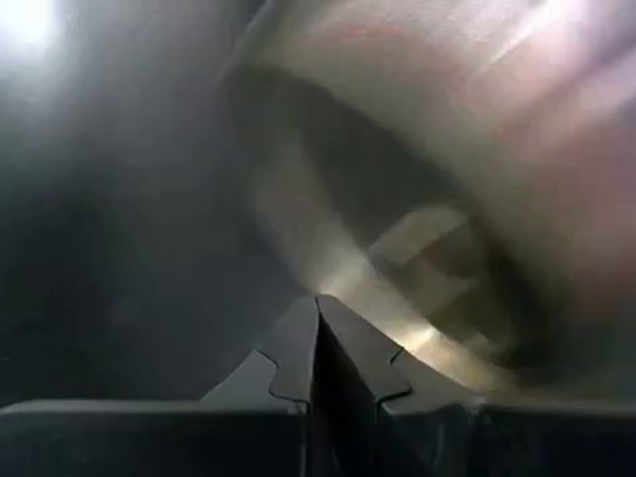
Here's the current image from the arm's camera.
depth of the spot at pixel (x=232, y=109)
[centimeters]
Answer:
Approximately 16.0 cm
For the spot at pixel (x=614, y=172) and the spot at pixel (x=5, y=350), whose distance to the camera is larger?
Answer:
The spot at pixel (x=614, y=172)
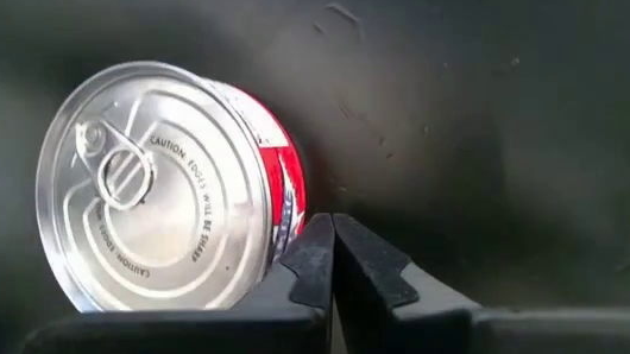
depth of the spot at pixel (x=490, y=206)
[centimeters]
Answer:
Approximately 11.4 cm
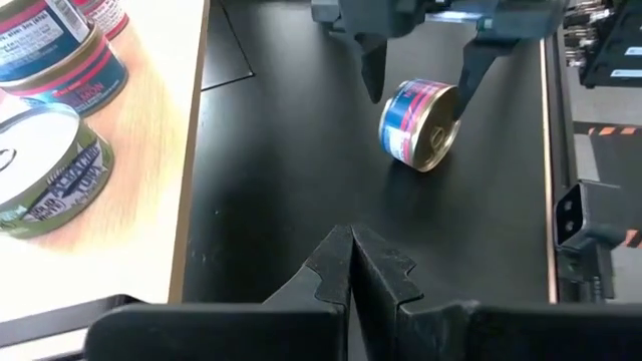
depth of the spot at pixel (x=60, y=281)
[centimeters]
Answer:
Approximately 17.7 cm
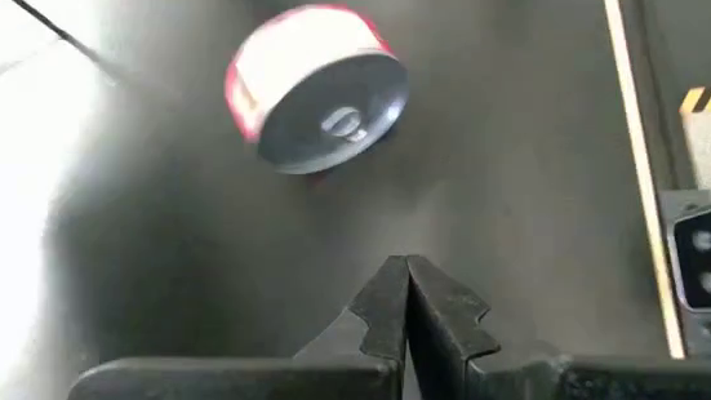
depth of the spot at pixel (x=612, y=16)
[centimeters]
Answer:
Approximately 25.3 cm
